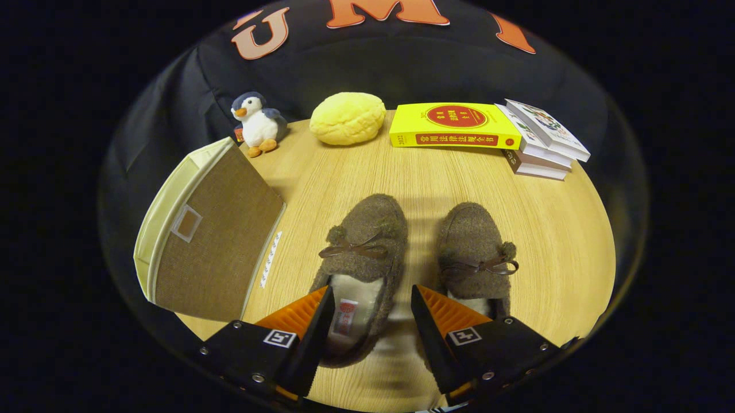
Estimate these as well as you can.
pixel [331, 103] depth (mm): 310
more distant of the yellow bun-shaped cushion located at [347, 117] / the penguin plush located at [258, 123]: penguin plush
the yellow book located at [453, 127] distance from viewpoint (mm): 302
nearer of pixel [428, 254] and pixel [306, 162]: pixel [428, 254]
